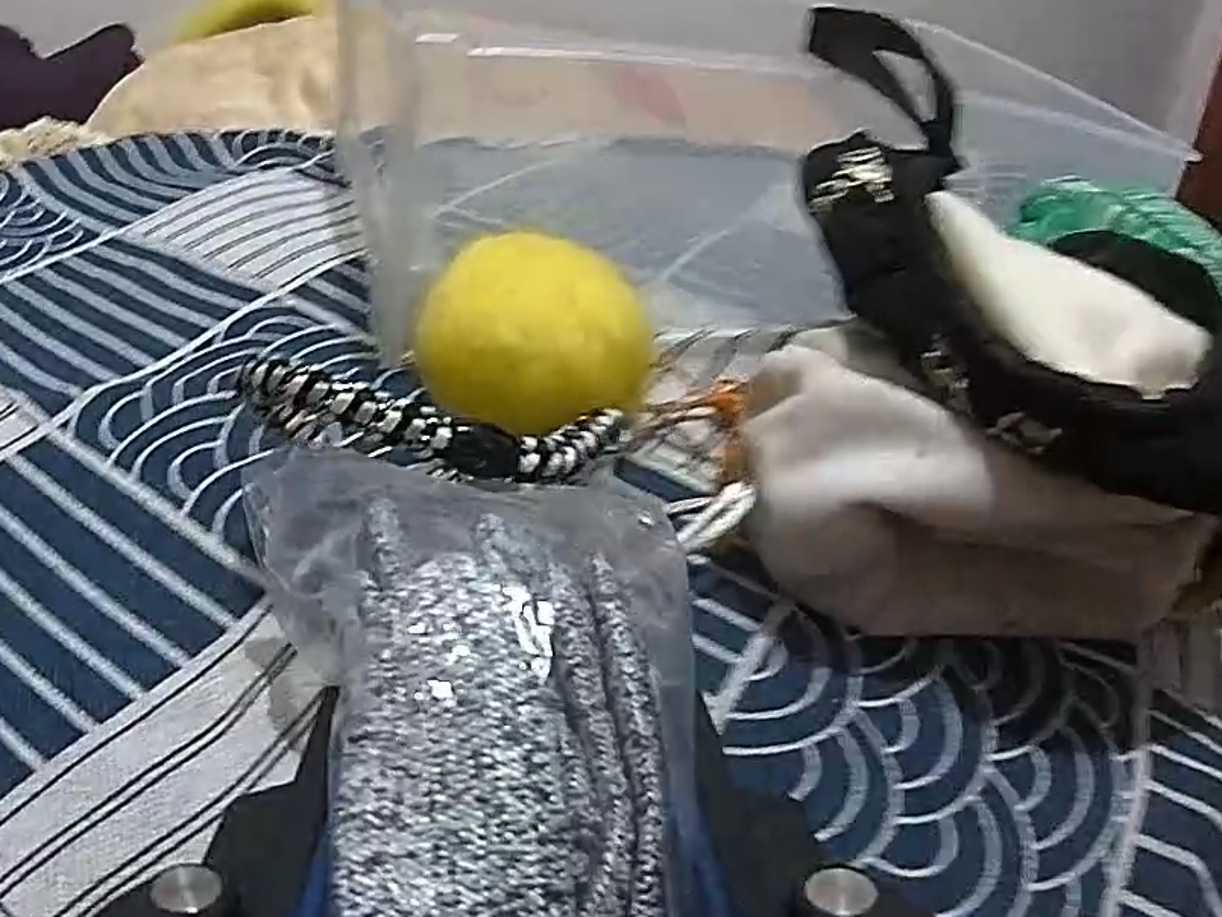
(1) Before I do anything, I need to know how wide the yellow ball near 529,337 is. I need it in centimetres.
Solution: 4.6
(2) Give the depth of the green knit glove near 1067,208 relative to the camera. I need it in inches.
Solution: 7.5
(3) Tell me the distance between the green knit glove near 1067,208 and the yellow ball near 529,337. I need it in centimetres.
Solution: 13.8
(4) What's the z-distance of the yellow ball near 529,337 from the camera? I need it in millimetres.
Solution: 170
